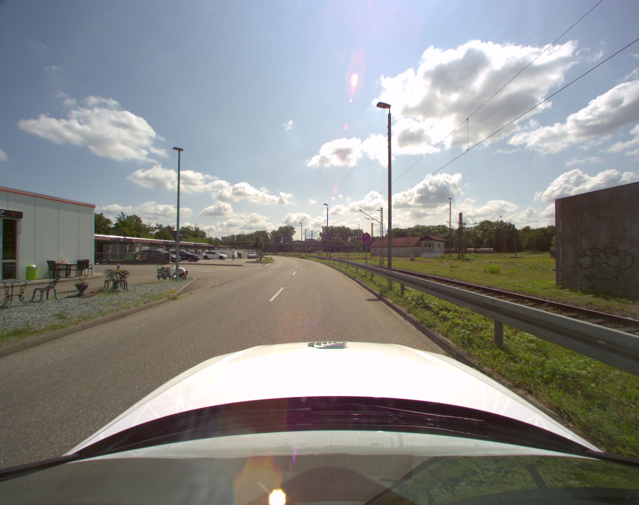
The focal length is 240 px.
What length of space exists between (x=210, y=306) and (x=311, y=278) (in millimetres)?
7543

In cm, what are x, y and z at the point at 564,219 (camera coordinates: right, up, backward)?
(1070, 138, -1065)

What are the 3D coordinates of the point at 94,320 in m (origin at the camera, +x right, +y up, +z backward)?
(-5.24, -1.57, -5.46)

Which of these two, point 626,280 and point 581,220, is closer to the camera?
point 626,280

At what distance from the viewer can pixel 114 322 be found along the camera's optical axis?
5698mm

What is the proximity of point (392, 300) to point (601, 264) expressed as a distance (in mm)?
9308

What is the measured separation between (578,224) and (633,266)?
7.89 ft

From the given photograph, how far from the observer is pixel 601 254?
9336mm

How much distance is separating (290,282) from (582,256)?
12.9 metres

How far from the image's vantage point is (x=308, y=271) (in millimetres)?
19582

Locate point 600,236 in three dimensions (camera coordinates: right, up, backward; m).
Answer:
(10.79, 0.55, -9.33)

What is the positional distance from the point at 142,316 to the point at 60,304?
10.1ft

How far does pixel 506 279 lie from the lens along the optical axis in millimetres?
13881

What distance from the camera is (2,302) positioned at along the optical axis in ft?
23.2

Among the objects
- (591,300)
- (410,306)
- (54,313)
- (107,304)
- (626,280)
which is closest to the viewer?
(410,306)

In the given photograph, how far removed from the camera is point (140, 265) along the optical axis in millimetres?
26565

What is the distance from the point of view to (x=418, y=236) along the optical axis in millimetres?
75227

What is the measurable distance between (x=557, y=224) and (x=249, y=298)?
45.2ft

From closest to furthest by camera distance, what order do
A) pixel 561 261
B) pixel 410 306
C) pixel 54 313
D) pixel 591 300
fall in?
pixel 410 306, pixel 54 313, pixel 591 300, pixel 561 261

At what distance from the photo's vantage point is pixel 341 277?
14348 millimetres

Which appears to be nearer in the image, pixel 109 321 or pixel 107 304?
pixel 109 321

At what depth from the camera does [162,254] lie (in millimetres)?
27123

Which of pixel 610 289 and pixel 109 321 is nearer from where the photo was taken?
pixel 109 321
